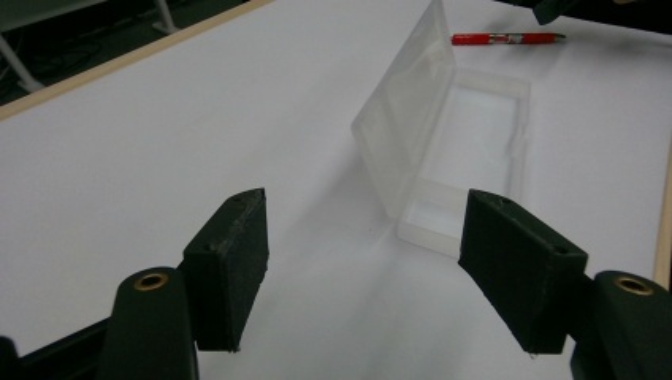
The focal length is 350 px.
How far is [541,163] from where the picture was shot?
282 mm

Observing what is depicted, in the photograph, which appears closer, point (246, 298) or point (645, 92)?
point (246, 298)

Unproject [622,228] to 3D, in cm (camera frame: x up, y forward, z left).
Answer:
(-2.7, 23.7, -19.9)

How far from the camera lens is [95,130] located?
12.73 inches

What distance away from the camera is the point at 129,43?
1.840m

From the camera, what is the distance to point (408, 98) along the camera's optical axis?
238 millimetres

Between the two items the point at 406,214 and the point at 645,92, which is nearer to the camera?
the point at 406,214

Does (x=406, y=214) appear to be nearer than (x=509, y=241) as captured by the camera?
No

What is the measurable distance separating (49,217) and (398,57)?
0.916 ft

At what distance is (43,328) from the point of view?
0.653 ft

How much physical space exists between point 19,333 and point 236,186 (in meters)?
0.154

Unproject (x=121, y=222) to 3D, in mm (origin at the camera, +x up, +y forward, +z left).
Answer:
(-23, 250, 157)

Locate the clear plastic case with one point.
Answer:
(444, 149)

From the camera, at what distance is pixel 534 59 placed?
398 millimetres

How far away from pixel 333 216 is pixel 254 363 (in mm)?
108

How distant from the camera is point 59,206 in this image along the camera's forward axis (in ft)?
0.857

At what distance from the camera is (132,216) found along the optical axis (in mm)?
253

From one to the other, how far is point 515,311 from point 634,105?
375 mm
